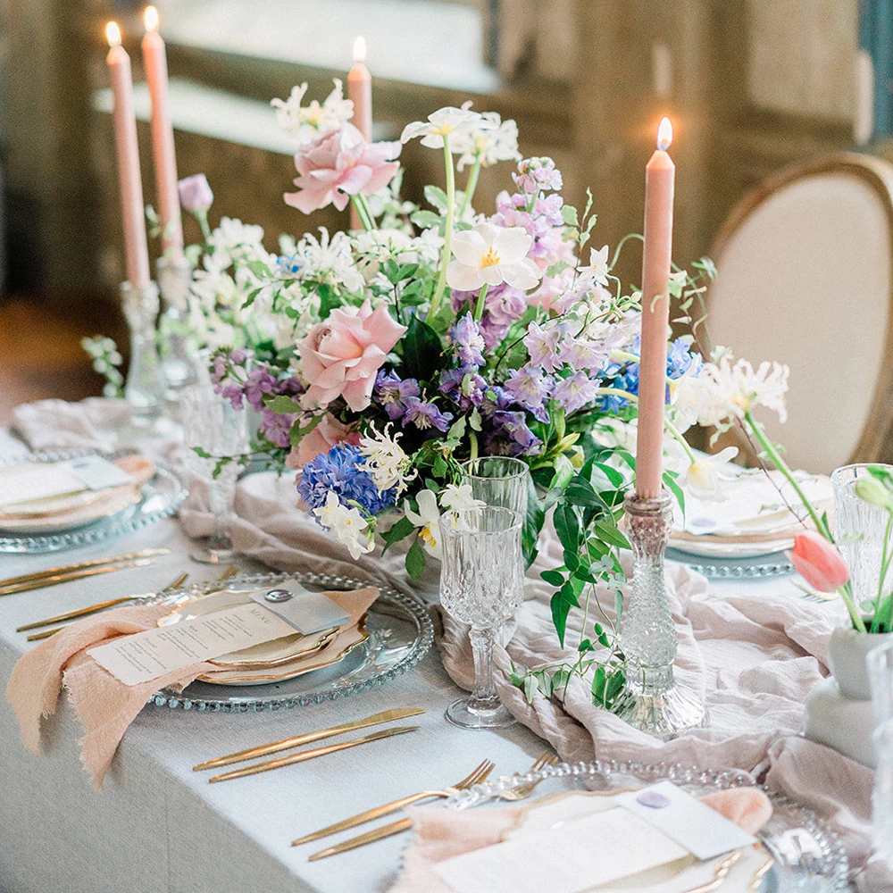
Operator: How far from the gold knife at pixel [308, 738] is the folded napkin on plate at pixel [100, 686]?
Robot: 0.17 m.
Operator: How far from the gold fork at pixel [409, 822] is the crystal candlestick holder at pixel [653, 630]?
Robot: 0.23 m.
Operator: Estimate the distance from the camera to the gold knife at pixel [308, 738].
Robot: 1.39 m.
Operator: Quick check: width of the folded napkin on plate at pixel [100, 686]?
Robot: 0.13 m.
